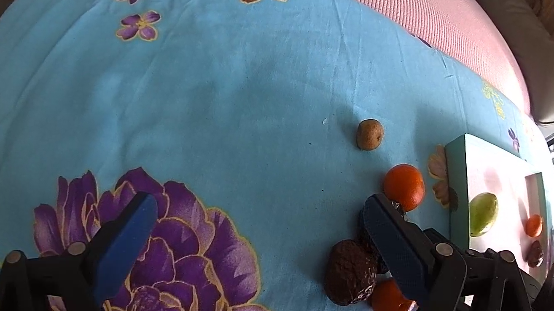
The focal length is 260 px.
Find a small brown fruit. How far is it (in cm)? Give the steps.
Location: (370, 131)
Endpoints: (370, 118), (370, 150)
Apparent size = 150 - 118 = 32 px
Real size ~ 2.6 cm
Distance from the camera = focal length * real size / apparent size = 260 * 2.6 / 32 = 21.1 cm
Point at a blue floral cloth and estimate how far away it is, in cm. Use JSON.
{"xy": [216, 85], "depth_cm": 20.2}
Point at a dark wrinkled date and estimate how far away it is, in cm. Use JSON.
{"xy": [351, 267], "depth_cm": 13.8}
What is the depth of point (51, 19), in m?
0.185
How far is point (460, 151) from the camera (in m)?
0.204
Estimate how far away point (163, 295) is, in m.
0.122
